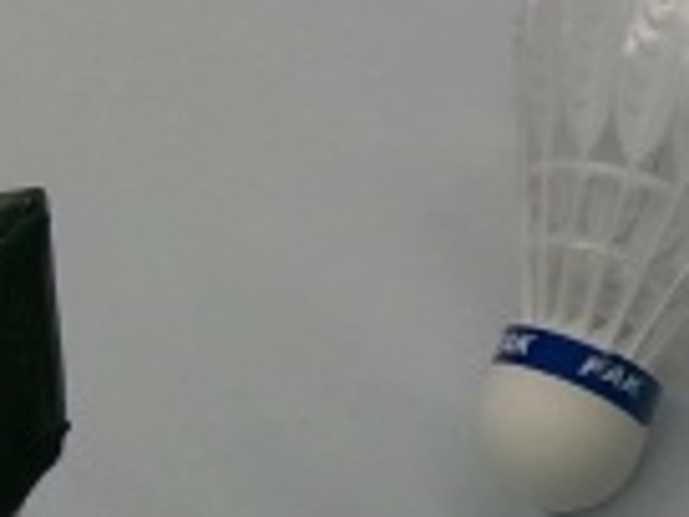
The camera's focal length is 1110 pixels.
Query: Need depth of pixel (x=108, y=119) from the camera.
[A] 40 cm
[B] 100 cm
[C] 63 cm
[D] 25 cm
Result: D
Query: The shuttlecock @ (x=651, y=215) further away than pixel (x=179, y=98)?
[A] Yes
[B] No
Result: B
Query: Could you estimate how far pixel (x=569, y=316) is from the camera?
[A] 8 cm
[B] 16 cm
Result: B
